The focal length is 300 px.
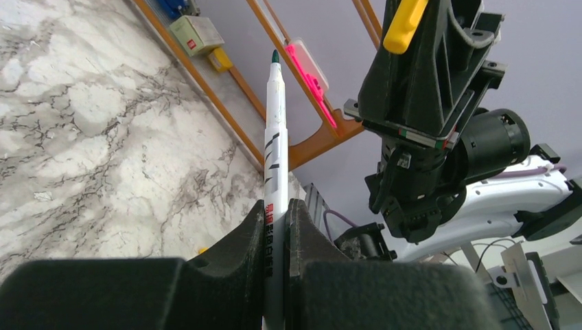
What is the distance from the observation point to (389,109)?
18.6cm

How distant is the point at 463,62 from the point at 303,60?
0.34m

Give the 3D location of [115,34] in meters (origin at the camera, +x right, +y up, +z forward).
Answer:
(-0.226, 0.169, 0.373)

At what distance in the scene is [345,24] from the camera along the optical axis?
627 mm

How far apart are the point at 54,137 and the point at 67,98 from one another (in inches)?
1.90

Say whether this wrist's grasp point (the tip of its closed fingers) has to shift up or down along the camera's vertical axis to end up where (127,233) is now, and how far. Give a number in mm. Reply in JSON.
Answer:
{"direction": "down", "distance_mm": 38}

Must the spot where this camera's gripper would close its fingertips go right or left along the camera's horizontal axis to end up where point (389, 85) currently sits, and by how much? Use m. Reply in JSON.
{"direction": "right", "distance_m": 0.062}

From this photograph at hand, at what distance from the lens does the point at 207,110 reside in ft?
1.61

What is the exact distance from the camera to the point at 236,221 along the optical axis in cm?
41.2

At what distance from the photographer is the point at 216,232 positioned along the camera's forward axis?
364mm

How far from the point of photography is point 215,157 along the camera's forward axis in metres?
0.44

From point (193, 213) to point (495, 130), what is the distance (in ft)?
1.05

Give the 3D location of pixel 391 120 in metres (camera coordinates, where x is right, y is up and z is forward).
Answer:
(0.062, 0.031, 0.190)

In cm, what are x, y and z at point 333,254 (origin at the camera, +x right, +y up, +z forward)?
(1.1, -2.3, 8.1)

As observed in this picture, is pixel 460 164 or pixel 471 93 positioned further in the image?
pixel 460 164

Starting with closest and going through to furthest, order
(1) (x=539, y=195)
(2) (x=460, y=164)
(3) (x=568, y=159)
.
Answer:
(2) (x=460, y=164) → (1) (x=539, y=195) → (3) (x=568, y=159)

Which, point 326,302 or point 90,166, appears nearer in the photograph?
point 326,302

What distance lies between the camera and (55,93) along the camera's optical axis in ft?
0.85

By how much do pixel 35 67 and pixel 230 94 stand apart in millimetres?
355

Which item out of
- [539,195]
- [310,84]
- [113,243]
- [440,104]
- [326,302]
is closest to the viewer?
[326,302]

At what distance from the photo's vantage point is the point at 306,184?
0.78m

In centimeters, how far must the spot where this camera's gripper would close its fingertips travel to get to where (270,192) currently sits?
2.9

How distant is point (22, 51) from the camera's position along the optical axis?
0.25 meters

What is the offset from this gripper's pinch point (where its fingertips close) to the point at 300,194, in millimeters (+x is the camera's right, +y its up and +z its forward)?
(22, -42, 542)

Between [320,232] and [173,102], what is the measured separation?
378 millimetres

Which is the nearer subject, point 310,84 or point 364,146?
point 310,84

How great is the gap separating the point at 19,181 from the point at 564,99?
2.924ft
